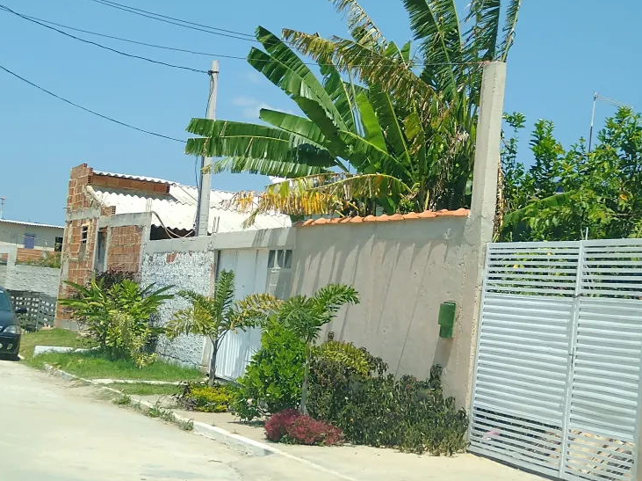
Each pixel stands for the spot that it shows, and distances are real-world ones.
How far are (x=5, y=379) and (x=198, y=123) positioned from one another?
19.4 feet

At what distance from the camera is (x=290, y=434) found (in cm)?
1017

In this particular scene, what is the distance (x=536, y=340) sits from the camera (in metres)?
9.20

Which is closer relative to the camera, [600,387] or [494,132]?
[600,387]

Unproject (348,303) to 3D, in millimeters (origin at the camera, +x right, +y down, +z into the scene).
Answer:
(412, 958, 12769)

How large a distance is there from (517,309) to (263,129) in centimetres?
633

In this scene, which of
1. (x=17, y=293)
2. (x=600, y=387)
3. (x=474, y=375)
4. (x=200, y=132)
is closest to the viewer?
(x=600, y=387)

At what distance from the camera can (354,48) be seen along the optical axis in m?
12.9

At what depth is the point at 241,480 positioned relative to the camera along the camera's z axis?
8114 mm

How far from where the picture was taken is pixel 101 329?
18700 mm

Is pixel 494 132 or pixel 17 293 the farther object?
pixel 17 293

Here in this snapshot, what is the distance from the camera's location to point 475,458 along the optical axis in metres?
9.62

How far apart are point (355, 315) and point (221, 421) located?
2.48 metres

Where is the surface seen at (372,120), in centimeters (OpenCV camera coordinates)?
(83, -191, 1347)

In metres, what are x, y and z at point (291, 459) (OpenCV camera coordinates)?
(-0.32, 2.37, 9.09)

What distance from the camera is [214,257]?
56.2ft

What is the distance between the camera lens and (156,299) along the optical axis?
1844 centimetres

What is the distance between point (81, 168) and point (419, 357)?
1813 cm

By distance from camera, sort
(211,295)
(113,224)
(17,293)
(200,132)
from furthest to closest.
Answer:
(17,293) > (113,224) > (211,295) > (200,132)

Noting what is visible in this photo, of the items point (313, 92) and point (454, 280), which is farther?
point (313, 92)

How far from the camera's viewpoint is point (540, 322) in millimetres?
9191

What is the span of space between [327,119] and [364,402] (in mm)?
4956

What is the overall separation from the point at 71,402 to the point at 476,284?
22.2ft
